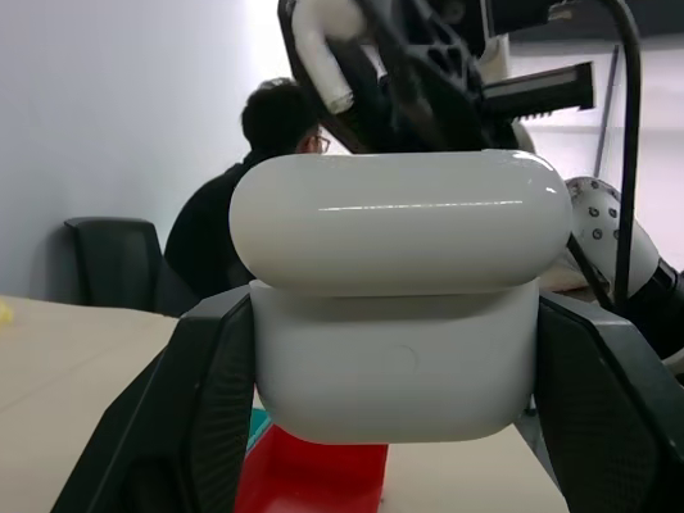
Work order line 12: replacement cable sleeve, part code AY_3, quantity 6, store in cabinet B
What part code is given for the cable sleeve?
AY_3
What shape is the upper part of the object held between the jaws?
It is a wide, rounded shape like a capsule lying on its side.
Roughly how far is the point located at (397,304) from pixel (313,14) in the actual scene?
96 mm
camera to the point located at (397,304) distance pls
86 mm
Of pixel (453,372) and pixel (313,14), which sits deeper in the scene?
Pixel (313,14)
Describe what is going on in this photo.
A gripper with two dark jaws holds a glossy, rounded object up close to the camera, above a pale table with an open container on it. Behind it, a person with dark hair and glasses sits facing away near an empty chair. Parts of robotic equipment and a cable are visible at the top and right.
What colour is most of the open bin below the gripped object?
Bright red
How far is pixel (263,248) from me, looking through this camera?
77 mm
